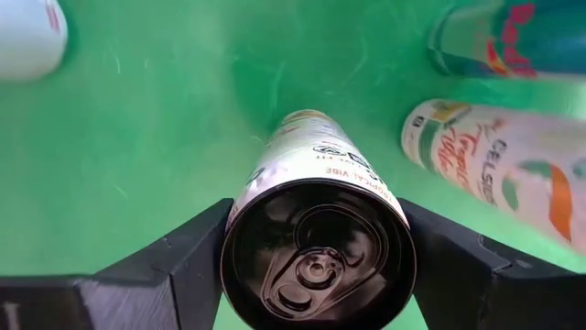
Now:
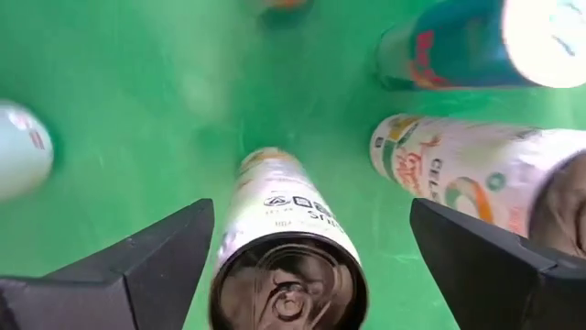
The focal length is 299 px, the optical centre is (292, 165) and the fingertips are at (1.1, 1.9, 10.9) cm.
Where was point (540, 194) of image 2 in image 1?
out of view
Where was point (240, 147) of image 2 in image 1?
[273, 92]
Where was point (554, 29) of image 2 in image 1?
out of view
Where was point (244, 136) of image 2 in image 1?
[279, 81]
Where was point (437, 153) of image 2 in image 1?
[499, 136]
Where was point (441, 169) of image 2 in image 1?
[504, 152]
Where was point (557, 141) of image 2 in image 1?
out of view
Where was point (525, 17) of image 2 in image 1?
out of view
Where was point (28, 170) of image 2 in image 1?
[38, 53]
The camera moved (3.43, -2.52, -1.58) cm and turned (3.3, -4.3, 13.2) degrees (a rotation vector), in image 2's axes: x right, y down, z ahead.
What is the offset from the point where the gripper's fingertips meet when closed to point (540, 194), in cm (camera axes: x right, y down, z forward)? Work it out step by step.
In image 1: out of view, so can't triangulate
Estimated depth: about 10.6 cm
Right of the camera = (x - centre x) * depth / focal length = (540 - 292) * 10.6 / 299 = 8.8 cm
Down from the camera = (y - centre y) * depth / focal length = (194 - 165) * 10.6 / 299 = 1.0 cm
Offset = (right, down, depth) - fingertips = (8.8, 1.0, 10.6) - (1.1, 1.9, 10.9) = (7.7, -0.9, -0.3) cm
If I closed now, would that point be between the fingertips? no
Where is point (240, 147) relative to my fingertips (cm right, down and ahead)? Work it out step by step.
In image 1: (273, 92)
Lens distortion: small
With the camera's turn undone = (273, 92) rotated by (-3.3, 4.3, -13.2) degrees = (281, 114)
Parallax in x = 281 - 240 = 41 px
Pixels from centre = 281 - 292 = -11 px
Depth = (focal length * move right - pixels from centre * move ahead) / parallax = (299 * 3.43 - (-11) * (-1.58)) / 41 = (1025.57 - 17.38) / 41 = 1008.19 / 41 = 24.6 cm
Right of the camera = (x - centre x) * depth / focal length = (240 - 292) * 24.6 / 299 = -4.3 cm
Down from the camera = (y - centre y) * depth / focal length = (147 - 165) * 24.6 / 299 = -1.5 cm
Offset = (right, down, depth) - fingertips = (-4.3, -1.5, 24.6) - (1.1, 1.9, 10.9) = (-5.4, -3.4, 13.7) cm
If I closed now, would that point be between the fingertips? no
